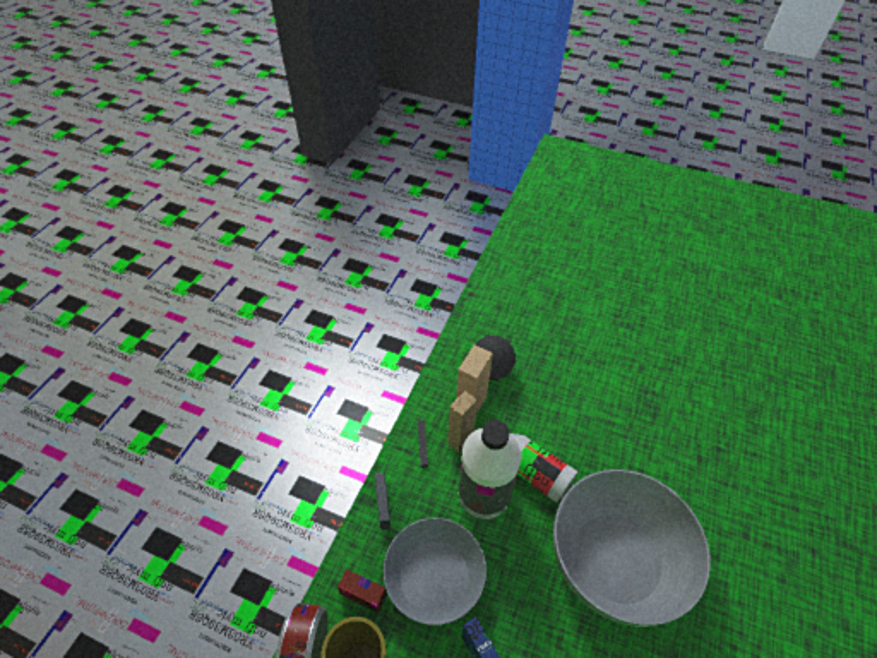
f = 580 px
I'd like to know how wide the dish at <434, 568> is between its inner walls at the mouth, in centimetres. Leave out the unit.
11.5
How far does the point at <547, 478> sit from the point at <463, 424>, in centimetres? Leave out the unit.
12.6
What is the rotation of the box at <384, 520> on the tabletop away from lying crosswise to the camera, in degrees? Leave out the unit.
81
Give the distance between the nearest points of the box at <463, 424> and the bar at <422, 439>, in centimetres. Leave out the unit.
3.0
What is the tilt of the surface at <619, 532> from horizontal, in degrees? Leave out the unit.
0
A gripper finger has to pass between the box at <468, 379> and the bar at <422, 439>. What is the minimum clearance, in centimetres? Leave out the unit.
4.7
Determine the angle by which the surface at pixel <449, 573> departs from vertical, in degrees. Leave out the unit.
90
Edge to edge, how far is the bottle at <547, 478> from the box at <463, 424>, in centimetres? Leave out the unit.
2.4
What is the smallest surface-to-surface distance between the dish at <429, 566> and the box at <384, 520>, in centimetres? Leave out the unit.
2.2
